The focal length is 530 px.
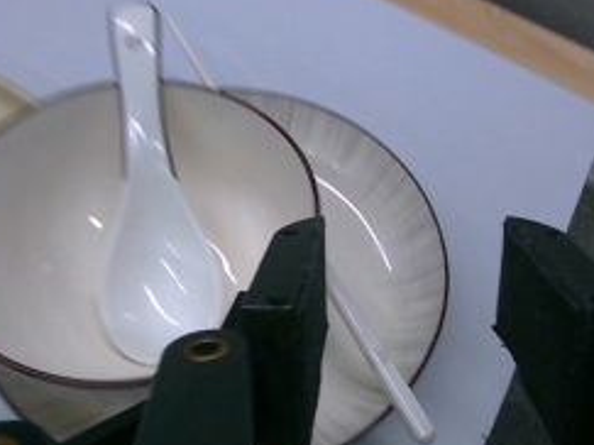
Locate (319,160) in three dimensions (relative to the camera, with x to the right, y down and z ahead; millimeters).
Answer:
(11, -30, 259)

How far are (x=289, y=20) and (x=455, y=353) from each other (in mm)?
240

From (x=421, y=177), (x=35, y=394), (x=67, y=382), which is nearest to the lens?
(x=67, y=382)

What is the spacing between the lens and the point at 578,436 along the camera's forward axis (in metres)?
0.070

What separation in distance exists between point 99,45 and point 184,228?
0.173 metres

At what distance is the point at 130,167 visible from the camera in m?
0.202

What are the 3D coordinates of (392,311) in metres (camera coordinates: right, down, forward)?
(0.041, 0.038, 0.223)

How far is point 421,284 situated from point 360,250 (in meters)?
0.035

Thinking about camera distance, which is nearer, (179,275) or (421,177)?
(179,275)

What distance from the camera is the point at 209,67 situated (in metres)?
0.319

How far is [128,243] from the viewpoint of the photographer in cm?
20.3

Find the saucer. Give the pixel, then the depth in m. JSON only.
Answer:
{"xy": [389, 238], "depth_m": 0.240}

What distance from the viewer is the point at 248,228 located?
0.209 m

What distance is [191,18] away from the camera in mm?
344

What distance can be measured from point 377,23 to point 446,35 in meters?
0.049

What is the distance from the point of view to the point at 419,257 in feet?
0.747

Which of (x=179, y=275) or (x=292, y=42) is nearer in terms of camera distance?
(x=179, y=275)

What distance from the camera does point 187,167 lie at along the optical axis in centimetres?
21.0
